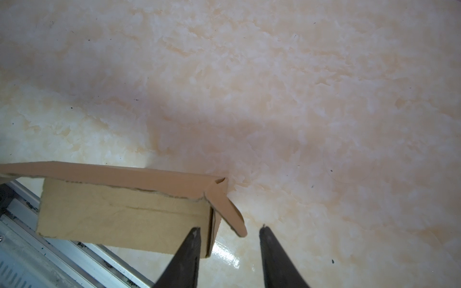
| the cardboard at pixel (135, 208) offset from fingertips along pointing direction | 3 cm. |
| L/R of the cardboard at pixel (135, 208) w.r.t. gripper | Left. |
